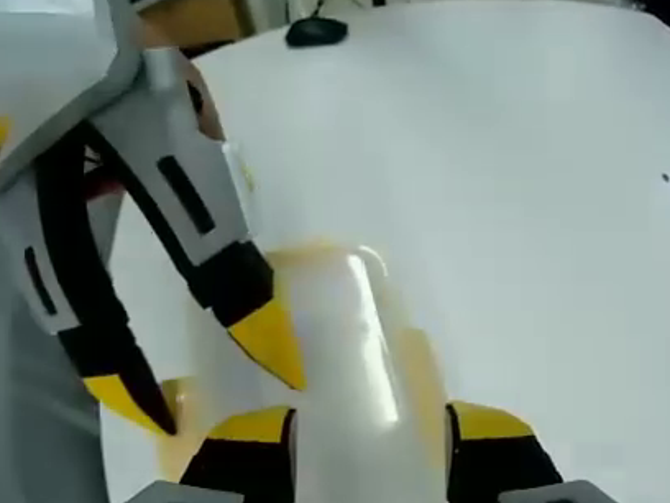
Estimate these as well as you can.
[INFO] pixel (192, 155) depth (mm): 94
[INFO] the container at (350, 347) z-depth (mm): 228
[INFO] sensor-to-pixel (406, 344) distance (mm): 222
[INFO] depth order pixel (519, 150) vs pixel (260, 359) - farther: pixel (519, 150)
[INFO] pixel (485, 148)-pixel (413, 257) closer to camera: pixel (413, 257)
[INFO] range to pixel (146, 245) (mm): 313
